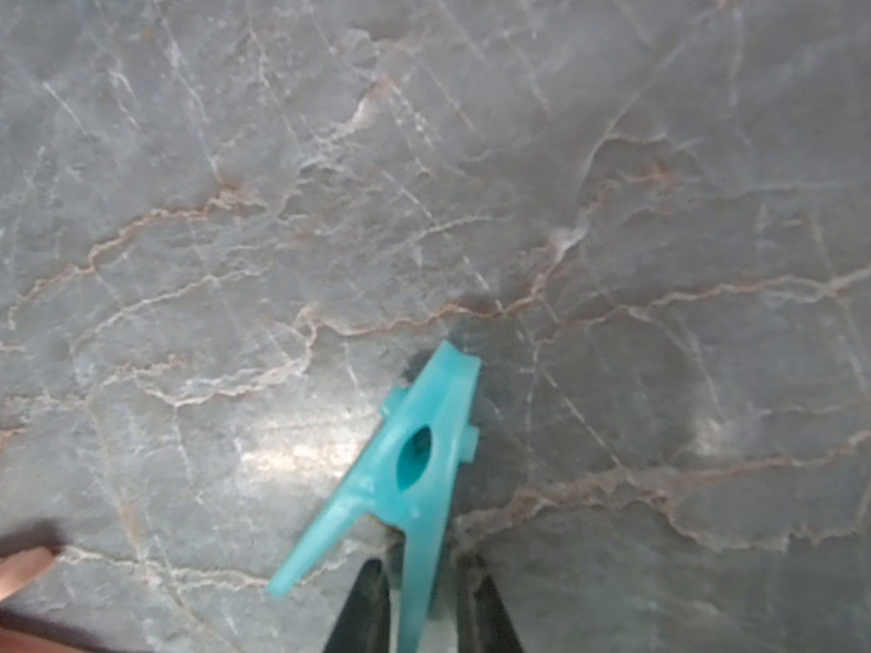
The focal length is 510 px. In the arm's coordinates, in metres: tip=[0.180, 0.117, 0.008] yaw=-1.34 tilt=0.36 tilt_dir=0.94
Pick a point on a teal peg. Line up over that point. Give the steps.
Teal peg: at (411, 457)
Going straight down, the gripper lands at: (415, 592)
Offset right in the picture ~ -0.001 m
Offset up in the picture ~ 0.026 m
Picture right, in the arm's axes = (cos(yaw), sin(yaw)) = (cos(-1.34), sin(-1.34)) = (0.229, -0.973)
Picture up, in the arm's axes = (-sin(yaw), cos(yaw)) = (0.973, 0.229)
Move = offset right * picture right + offset up * picture up = -0.001 * (0.229, -0.973) + 0.026 * (0.973, 0.229) = (0.025, 0.007) m
New position = tip + move = (0.180, 0.117) + (0.025, 0.007) = (0.205, 0.124) m
Length of the move = sqrt(0.025**2 + 0.007**2) = 0.026 m
Already lined up (within 0.02 m)? 0.026 >= 0.02, so no
